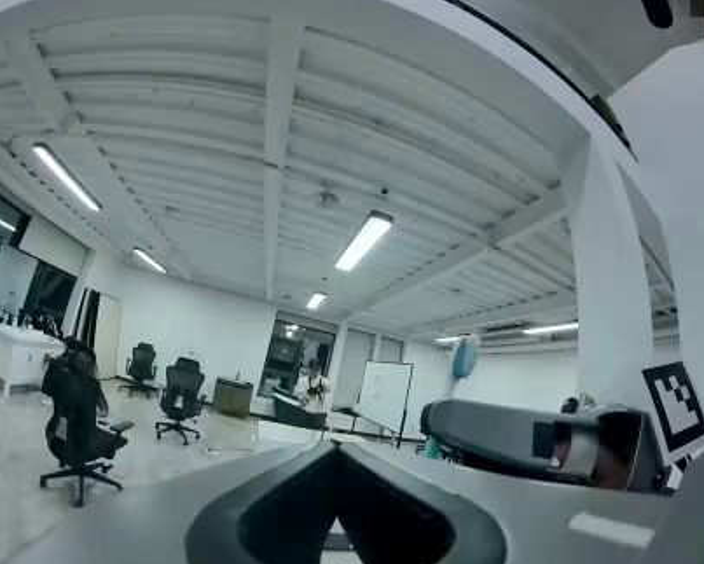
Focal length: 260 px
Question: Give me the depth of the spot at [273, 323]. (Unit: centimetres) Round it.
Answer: ~483 cm

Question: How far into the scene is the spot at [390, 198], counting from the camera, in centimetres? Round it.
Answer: ~227 cm

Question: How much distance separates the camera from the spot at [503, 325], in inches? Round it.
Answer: ~170 in

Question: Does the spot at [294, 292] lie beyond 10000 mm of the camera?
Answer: nope

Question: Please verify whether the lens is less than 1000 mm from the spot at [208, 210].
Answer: nope

